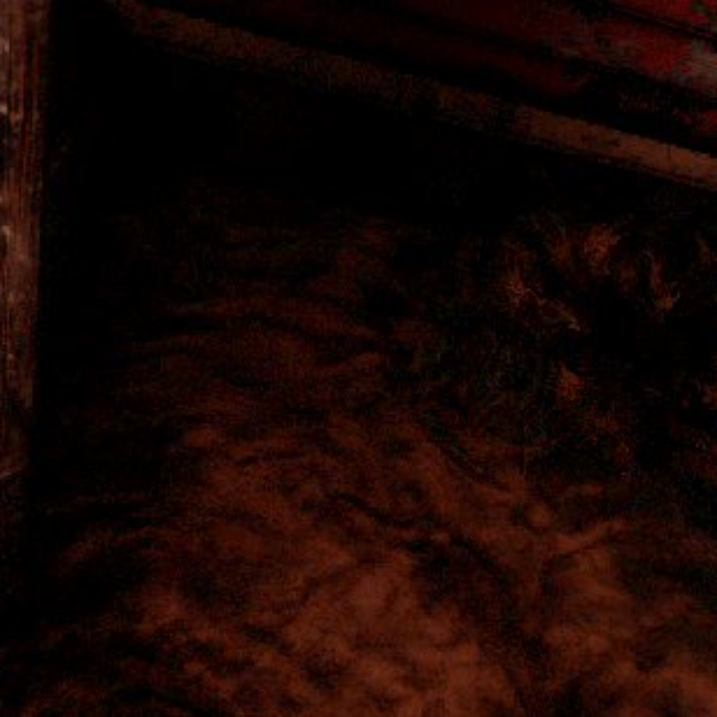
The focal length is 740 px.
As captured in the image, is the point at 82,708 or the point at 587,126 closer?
the point at 82,708

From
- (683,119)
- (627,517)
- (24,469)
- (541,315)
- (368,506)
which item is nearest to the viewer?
(24,469)

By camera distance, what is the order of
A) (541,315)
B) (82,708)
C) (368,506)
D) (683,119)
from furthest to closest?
(683,119) → (541,315) → (368,506) → (82,708)

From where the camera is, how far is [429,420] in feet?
7.61

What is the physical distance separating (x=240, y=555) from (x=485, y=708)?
0.67 metres

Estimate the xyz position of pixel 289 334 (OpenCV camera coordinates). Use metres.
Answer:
(-0.23, -0.09, 2.50)

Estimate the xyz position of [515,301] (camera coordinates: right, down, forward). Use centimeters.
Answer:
(55, -21, 263)

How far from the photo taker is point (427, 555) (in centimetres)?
205

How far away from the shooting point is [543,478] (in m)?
2.39

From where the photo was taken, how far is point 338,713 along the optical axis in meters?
1.69

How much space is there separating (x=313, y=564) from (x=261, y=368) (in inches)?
27.0

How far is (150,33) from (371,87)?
79cm

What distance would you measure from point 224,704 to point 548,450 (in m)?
1.17

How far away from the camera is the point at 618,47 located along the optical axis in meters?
2.69

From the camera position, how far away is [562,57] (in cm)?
269

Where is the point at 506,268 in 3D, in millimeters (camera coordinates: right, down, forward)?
(534, -335, 2709)

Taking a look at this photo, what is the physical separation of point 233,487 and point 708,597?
1401 millimetres

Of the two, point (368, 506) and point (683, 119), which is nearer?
point (368, 506)

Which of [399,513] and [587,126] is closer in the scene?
[399,513]

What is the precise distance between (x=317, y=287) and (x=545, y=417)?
92 centimetres

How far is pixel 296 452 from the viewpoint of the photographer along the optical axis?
2146 millimetres

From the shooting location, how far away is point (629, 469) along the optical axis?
99.7 inches

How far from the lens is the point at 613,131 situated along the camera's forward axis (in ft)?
9.25
